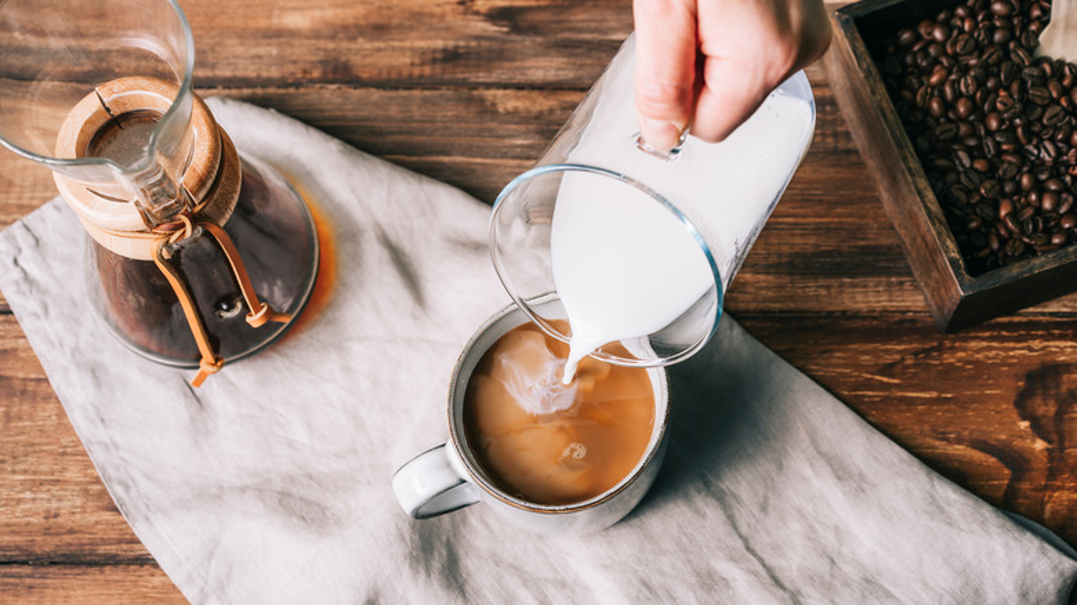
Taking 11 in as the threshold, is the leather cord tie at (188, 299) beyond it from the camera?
yes
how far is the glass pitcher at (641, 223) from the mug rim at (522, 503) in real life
approximately 4.9 in
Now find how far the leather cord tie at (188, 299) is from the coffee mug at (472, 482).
approximately 5.9 in
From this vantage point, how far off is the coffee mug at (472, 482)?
approximately 19.9 in
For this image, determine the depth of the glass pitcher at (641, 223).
approximately 18.2 in
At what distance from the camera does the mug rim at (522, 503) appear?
approximately 19.3 in
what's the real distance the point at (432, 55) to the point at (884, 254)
approximately 10.3 in
